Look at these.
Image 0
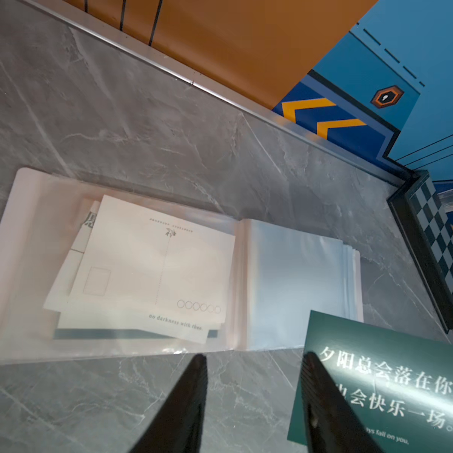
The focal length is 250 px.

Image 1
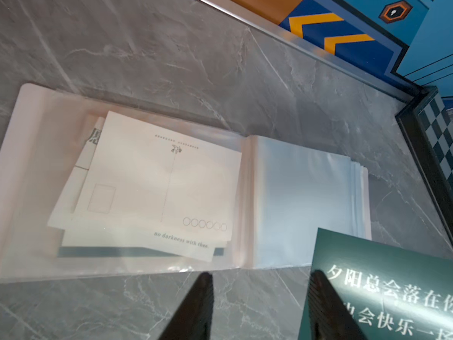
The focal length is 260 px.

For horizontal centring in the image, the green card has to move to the left.
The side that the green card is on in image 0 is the right.
